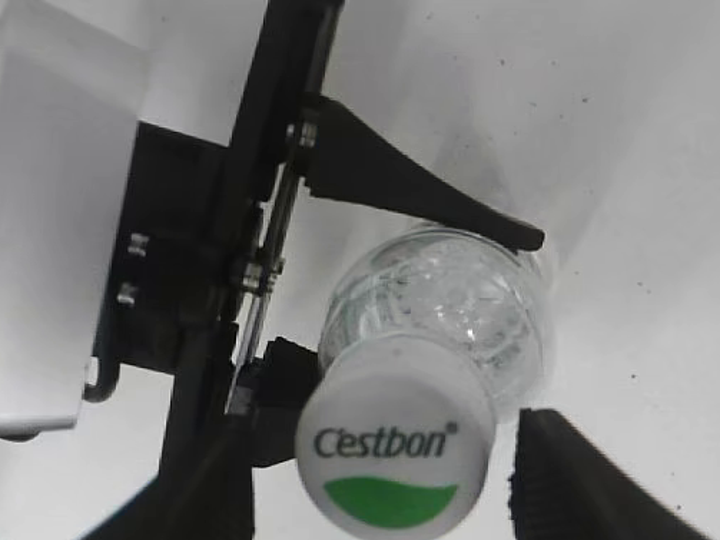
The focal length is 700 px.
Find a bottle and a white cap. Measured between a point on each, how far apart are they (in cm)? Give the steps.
Bottle: pixel (434, 351), depth ≈ 11.1 cm
White cap: pixel (395, 436), depth ≈ 10.4 cm
Offset across the image ≈ 1.4 cm
Depth offset = 11.1 - 10.4 = 0.7 cm
Straight-line distance = √(offset across the image² + depth offset²) = √(1.4² + 0.7²) = 1.6 cm
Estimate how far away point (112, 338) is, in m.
0.17
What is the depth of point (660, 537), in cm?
8.0
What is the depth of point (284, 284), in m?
0.29
